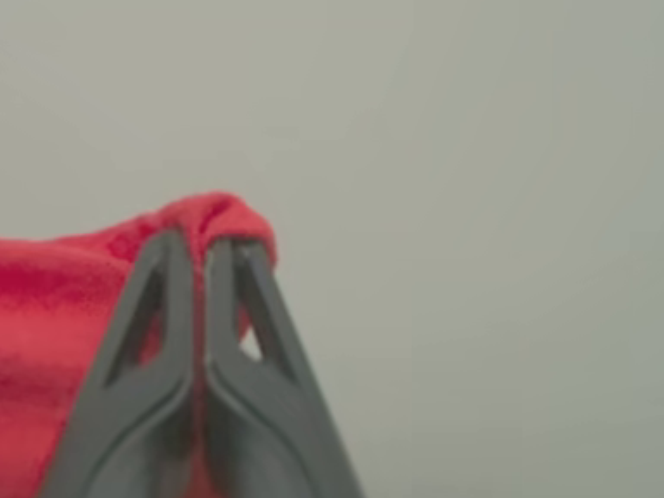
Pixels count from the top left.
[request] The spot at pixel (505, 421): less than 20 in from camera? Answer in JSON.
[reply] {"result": false}
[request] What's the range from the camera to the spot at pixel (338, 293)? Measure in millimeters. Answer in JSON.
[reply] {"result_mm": 604}
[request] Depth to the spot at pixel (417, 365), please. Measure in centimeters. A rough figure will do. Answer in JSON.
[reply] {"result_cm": 62}
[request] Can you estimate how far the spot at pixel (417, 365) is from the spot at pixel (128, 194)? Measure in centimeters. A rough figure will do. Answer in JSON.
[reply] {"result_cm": 23}
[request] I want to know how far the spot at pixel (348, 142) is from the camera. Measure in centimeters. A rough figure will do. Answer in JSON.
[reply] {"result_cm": 57}
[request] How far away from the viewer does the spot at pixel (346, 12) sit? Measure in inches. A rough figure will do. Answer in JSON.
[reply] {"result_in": 21}
